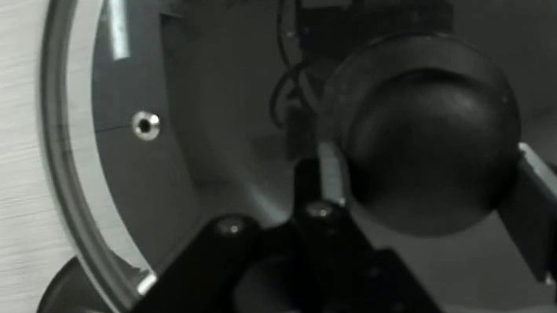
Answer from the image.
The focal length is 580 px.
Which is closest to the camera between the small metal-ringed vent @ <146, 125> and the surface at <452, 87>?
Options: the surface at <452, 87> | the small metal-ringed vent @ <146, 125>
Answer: the surface at <452, 87>
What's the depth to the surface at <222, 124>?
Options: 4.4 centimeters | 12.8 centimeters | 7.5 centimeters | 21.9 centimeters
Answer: 21.9 centimeters
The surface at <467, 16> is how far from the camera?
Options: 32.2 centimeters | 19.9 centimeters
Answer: 19.9 centimeters
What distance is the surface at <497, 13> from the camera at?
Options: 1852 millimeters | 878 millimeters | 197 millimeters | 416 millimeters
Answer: 197 millimeters
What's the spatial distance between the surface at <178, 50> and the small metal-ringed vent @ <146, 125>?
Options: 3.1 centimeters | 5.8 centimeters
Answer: 3.1 centimeters
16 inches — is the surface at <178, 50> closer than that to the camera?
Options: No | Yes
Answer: Yes
